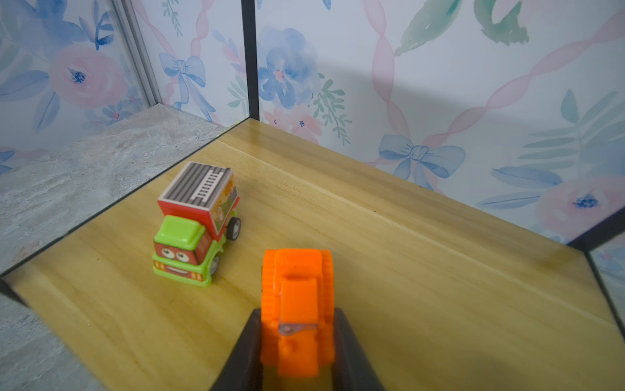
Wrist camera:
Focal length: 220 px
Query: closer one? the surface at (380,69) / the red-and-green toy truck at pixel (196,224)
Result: the red-and-green toy truck at pixel (196,224)
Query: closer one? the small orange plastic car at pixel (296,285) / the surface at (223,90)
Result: the small orange plastic car at pixel (296,285)
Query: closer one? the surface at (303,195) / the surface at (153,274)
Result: the surface at (153,274)
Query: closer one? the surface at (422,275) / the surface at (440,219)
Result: the surface at (422,275)
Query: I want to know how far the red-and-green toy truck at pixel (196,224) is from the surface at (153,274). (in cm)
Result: 4.1 centimeters
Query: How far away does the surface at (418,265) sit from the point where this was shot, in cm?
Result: 14.1 centimeters
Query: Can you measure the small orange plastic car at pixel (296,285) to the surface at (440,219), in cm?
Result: 14.0 centimeters
